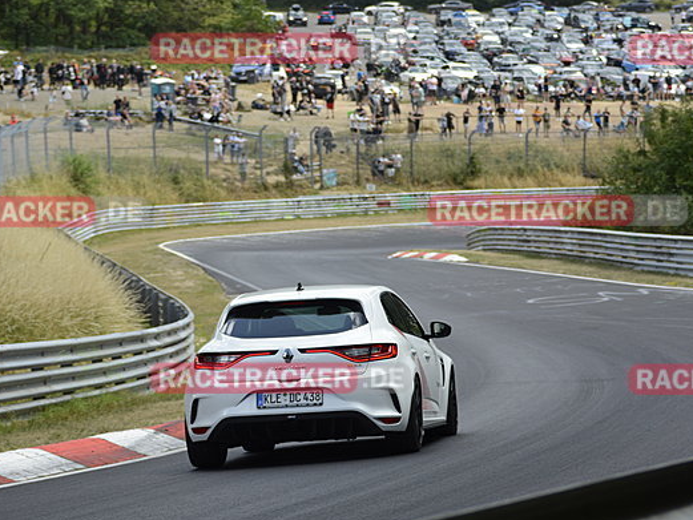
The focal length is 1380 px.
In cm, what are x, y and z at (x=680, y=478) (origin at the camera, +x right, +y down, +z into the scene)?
(92, 60, 387)

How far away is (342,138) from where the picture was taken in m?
60.7

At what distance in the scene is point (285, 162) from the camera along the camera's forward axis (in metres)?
59.4

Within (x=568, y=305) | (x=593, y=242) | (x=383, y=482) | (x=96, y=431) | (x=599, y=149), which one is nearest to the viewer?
(x=383, y=482)

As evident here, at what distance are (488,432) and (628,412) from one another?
170 centimetres

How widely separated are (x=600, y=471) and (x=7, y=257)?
508 inches

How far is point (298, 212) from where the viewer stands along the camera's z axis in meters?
56.1

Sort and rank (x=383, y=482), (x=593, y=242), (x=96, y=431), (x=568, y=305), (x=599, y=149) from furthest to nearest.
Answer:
(x=599, y=149)
(x=593, y=242)
(x=568, y=305)
(x=96, y=431)
(x=383, y=482)

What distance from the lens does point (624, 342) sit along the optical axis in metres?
20.4

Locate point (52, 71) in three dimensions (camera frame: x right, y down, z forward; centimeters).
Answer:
(-1555, -1000, 7231)

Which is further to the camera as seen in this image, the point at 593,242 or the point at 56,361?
the point at 593,242

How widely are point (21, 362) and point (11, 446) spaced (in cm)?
197

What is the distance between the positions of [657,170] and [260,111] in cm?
3915

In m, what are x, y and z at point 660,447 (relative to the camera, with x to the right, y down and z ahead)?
(2.50, 1.50, 11.16)

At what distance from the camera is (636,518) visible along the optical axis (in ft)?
12.2

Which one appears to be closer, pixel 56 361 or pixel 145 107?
pixel 56 361

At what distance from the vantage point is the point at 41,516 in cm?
902

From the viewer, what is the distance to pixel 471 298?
94.5 ft

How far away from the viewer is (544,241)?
125 ft

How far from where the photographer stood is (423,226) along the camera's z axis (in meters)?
51.8

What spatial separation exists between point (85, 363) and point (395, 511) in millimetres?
9155

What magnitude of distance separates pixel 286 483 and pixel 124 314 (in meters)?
10.6

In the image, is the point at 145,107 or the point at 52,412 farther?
the point at 145,107
